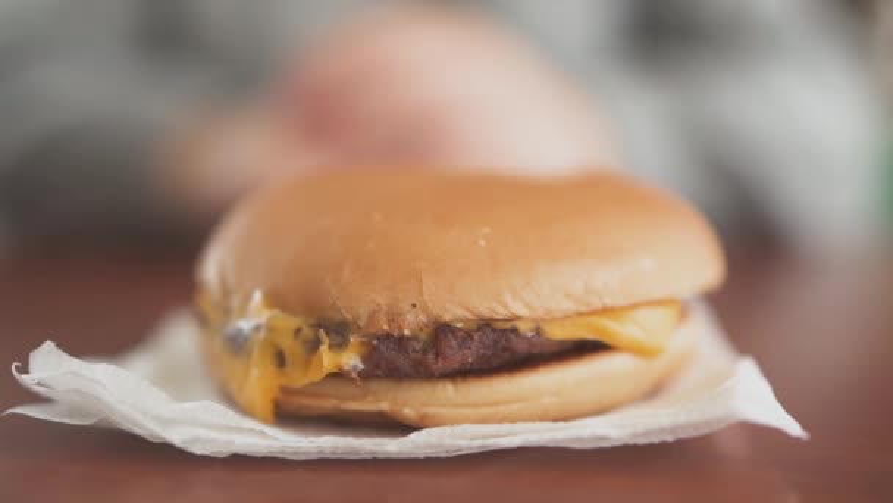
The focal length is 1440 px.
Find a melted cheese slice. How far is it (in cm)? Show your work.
Pixel: (322, 356)
Edges: (212, 356), (679, 321)
Size in pixels = √((679 − 212)² + (356 − 321)²) = 468 px
Physical size ≈ 9.2 cm
Distance = focal length × physical size / size in pixels = 1440 × 9.2 / 468 = 28.3 cm
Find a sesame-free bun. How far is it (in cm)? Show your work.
Pixel: (457, 249)
Edges: (206, 249), (717, 244)
Size in pixels = √((717 − 206)² + (249 − 244)²) = 511 px
Physical size ≈ 10.2 cm
Distance = focal length × physical size / size in pixels = 1440 × 10.2 / 511 = 28.7 cm
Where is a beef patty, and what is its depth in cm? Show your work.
Pixel: (460, 353)
Edges: (363, 359), (604, 344)
Size in pixels = √((604 − 363)² + (359 − 344)²) = 241 px
Physical size ≈ 4.6 cm
Distance = focal length × physical size / size in pixels = 1440 × 4.6 / 241 = 27.5 cm
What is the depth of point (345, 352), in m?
0.276
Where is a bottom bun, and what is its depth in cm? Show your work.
Pixel: (500, 389)
Edges: (279, 412), (691, 356)
Size in pixels = √((691 − 279)² + (412 − 356)²) = 416 px
Physical size ≈ 8.1 cm
Distance = focal length × physical size / size in pixels = 1440 × 8.1 / 416 = 28.0 cm
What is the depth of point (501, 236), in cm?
28.4
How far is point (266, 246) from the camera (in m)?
0.299
